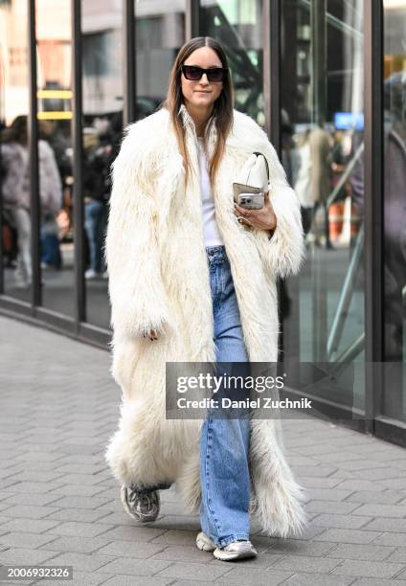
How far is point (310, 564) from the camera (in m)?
6.107
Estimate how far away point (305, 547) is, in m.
6.416
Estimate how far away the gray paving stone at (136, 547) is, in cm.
640.5
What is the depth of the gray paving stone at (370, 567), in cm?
599.9
